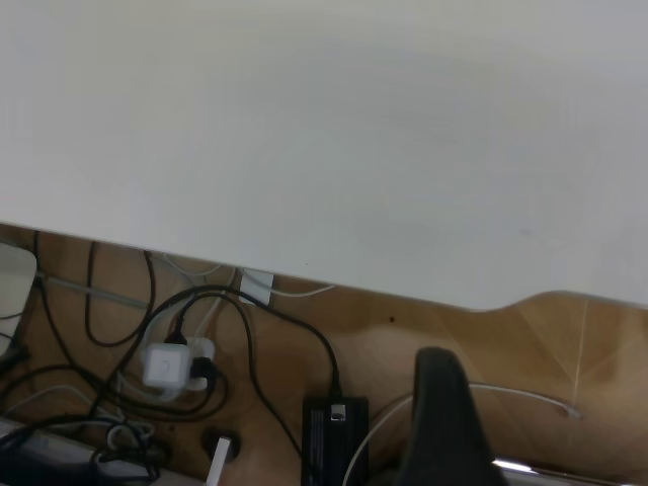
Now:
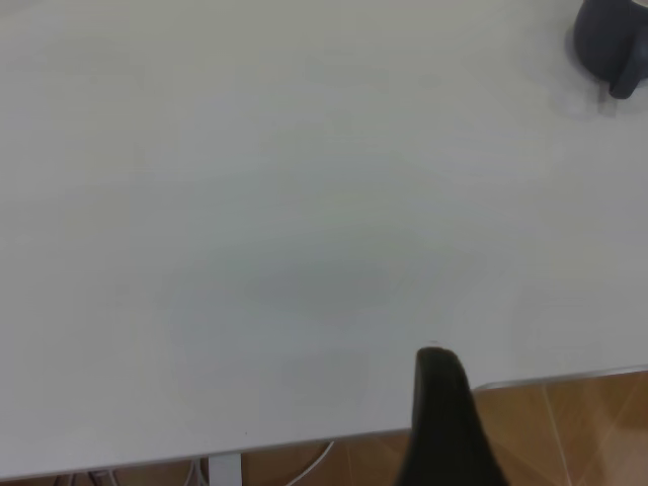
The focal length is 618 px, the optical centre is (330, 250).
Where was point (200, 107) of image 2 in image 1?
out of view
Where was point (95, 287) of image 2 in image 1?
[186, 68]
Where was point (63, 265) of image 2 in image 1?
[158, 35]
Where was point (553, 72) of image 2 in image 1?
out of view
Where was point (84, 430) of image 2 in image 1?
[150, 212]
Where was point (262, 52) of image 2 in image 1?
out of view
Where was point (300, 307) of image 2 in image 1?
[389, 155]
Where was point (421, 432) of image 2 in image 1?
on the gripper
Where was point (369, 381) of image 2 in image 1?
[436, 252]
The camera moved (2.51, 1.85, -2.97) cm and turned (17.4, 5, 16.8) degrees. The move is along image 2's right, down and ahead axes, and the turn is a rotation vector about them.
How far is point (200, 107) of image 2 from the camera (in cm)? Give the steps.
In image 1: out of view, so can't triangulate
Depth by eye ≈ 56.0 cm
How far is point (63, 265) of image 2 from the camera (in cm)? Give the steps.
In image 1: (158, 35)
Lens distortion: small
Corrected for the turn = (158, 35) rotated by (-17.4, -5, -16.8) degrees = (80, 290)
Parallax in y = 290 − 265 = 25 px
Pixels from centre = 290 − 250 = 40 px
Depth = (focal length × move down − pixels from centre × move ahead) / parallax = (618 × 1.85 − 40 × (-2.97)) / 25 = (1143.3 − (-118.8)) / 25 = 1262.1 / 25 = 50.5 cm
